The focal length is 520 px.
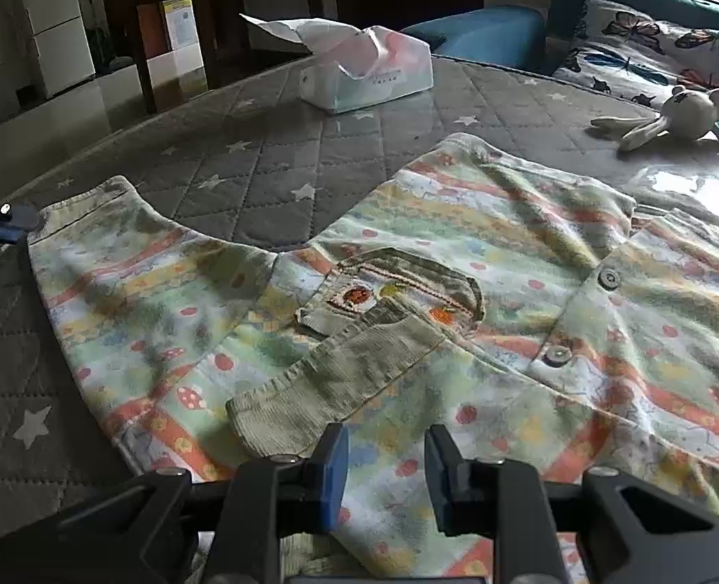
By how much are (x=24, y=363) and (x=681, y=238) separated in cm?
41.8

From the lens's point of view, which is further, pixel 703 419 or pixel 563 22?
pixel 563 22

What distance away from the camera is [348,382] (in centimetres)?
21.6

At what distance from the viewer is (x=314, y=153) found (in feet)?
1.383

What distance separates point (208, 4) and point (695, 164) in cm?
297.0

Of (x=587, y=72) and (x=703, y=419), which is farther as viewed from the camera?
(x=587, y=72)

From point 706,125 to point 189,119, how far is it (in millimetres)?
536

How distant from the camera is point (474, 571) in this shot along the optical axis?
0.147 metres

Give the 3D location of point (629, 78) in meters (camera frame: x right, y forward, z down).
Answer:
(0.786, 1.273, -0.641)

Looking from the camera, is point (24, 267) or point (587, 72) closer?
point (24, 267)

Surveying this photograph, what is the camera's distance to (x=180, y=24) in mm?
3722

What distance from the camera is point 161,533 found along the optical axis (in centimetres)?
6.9

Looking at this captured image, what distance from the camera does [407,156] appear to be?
40.2 centimetres

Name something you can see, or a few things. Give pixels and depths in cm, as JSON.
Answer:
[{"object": "stuffed rabbit", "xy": [683, 109], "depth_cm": 39.3}, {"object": "tissue pack", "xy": [364, 71], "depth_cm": 47.4}, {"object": "grey quilted mattress", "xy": [260, 157], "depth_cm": 42.7}]

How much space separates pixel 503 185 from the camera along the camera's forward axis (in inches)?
13.64

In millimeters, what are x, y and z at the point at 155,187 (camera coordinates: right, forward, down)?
(-175, 411, -90)

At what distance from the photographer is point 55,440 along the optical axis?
21.5 cm

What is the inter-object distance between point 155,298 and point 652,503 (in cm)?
26.9
